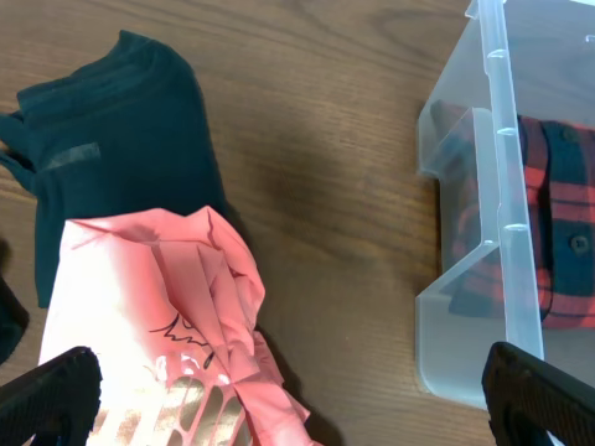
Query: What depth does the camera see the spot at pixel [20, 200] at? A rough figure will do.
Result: 277 mm
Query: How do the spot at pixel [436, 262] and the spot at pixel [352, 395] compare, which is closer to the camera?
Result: the spot at pixel [352, 395]
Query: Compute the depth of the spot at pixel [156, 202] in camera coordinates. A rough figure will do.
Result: 265 mm
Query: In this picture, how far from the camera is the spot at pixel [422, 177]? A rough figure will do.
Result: 341 mm
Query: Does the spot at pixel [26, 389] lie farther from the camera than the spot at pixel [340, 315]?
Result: nope
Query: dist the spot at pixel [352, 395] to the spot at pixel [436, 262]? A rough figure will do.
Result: 119 mm
